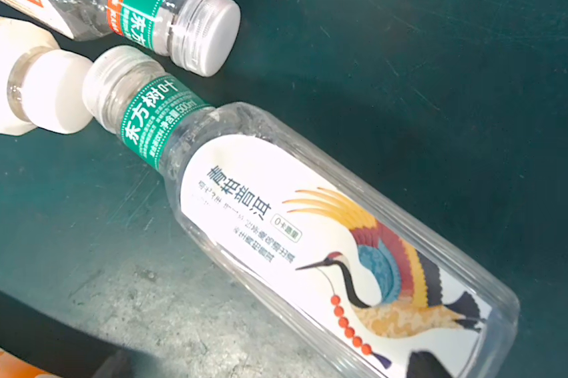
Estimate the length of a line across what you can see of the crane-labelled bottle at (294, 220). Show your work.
Physical size ≈ 5.6 cm
Edges: (243, 283), (340, 165)
Size in the image = √((340 − 243)² + (283 − 165)²) = 153 px
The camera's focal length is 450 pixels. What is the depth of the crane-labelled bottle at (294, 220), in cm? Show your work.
Depth = focal length × physical size / size in the image = 450 × 5.6 / 153 = 16.5 cm
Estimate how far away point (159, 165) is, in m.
0.201
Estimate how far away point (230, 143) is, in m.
0.182
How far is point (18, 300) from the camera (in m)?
0.268
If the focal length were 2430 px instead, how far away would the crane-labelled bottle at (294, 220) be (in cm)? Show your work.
Depth = focal length × physical size / size in the image = 2430 × 5.6 / 153 = 88.9 cm
